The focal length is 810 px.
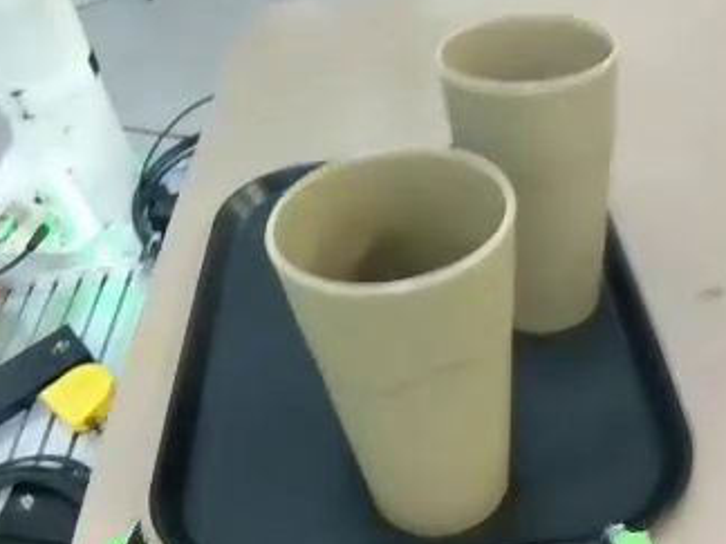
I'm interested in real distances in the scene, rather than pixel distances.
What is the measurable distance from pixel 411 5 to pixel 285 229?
0.631 metres

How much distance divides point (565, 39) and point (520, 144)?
76 millimetres

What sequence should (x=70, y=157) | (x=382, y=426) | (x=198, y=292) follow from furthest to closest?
(x=70, y=157) > (x=198, y=292) > (x=382, y=426)

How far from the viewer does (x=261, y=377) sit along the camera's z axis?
446mm

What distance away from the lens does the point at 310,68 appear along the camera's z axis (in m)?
0.764

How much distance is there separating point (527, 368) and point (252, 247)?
0.215 m

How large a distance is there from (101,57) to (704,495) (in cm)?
348.4

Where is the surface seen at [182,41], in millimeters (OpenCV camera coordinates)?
(-760, -982, 3300)

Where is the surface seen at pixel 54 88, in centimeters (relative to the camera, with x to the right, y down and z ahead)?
(-30.4, -18.5, 75.5)

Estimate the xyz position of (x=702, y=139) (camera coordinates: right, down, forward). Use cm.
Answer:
(25.1, -10.1, 56.3)

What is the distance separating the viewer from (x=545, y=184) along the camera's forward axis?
0.364 metres

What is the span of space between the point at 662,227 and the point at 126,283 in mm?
525

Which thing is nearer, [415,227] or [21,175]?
[415,227]

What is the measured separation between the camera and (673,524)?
332mm

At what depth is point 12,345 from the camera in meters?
0.755

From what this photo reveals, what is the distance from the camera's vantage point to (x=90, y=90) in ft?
2.574

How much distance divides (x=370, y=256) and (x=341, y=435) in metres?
0.113

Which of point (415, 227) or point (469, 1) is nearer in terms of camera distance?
point (415, 227)

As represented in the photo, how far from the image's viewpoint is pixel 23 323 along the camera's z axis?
77.8 cm

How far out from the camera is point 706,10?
74.2 centimetres

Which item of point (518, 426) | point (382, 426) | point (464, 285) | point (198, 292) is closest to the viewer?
point (464, 285)

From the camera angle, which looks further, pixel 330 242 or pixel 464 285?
pixel 330 242

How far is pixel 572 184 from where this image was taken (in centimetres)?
36.8
